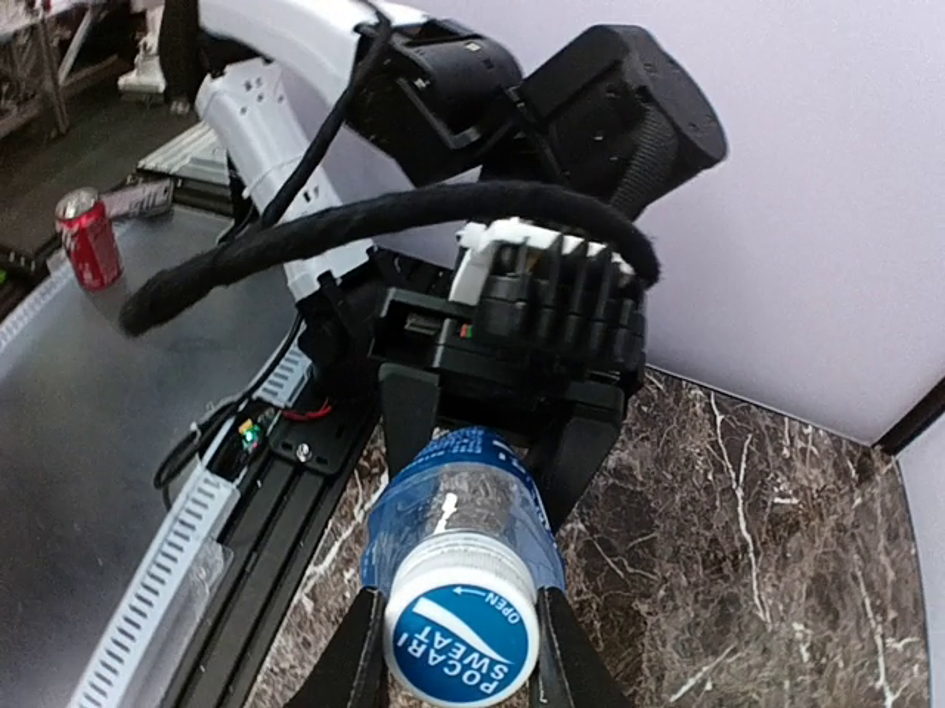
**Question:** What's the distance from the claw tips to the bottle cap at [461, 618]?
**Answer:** 0.017 meters

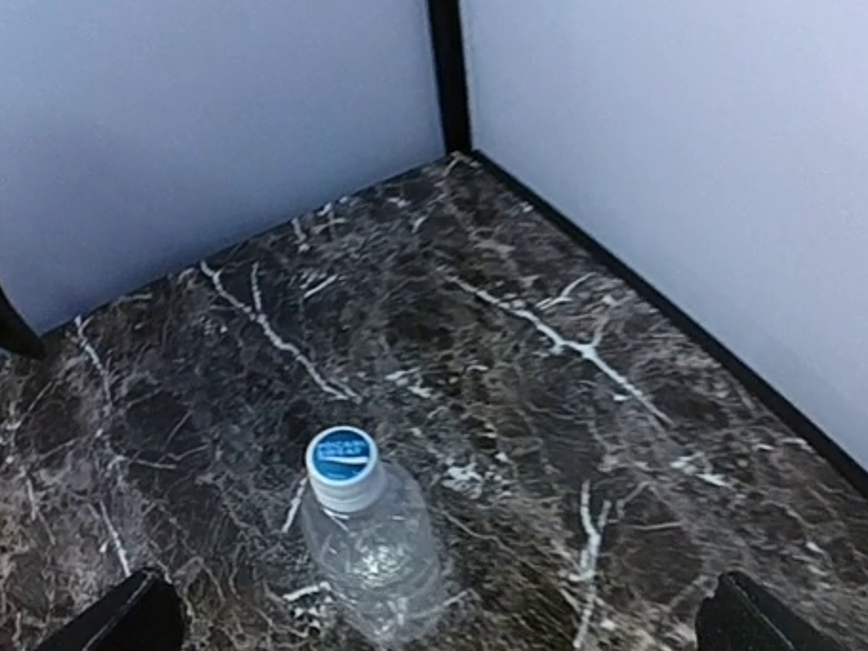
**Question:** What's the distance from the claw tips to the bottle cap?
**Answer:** 0.165 meters

